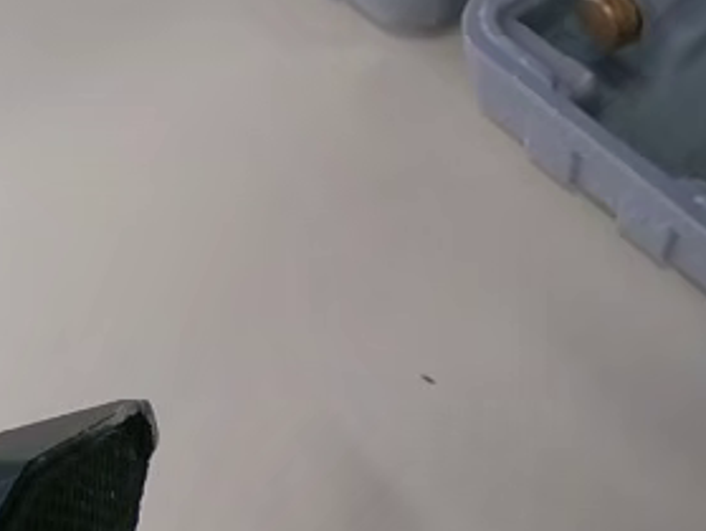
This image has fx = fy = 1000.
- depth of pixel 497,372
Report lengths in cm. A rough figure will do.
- 18 cm
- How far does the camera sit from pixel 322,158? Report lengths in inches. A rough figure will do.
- 8 in
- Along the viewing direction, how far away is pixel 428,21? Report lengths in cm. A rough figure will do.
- 23 cm
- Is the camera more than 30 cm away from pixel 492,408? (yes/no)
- No
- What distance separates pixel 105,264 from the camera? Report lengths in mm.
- 196 mm
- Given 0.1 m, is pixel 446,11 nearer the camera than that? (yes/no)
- No
